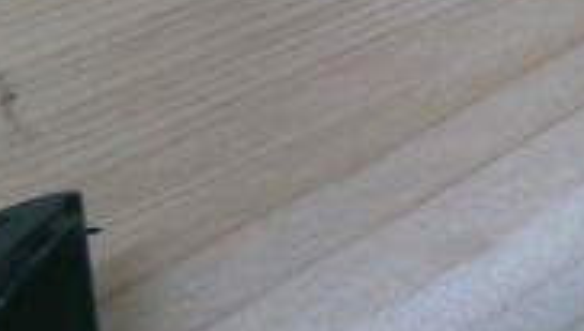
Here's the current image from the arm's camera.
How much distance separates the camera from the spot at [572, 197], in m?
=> 0.105
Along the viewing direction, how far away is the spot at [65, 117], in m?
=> 0.118
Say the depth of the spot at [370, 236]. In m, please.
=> 0.104
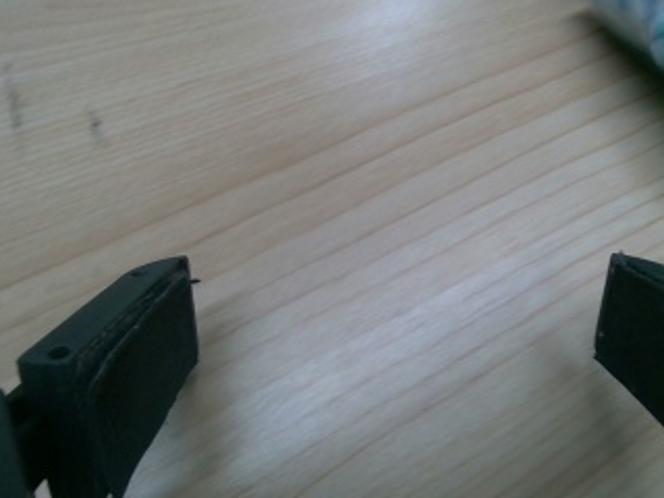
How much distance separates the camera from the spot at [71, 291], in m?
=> 0.110
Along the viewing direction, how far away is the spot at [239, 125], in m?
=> 0.133
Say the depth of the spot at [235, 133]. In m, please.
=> 0.132
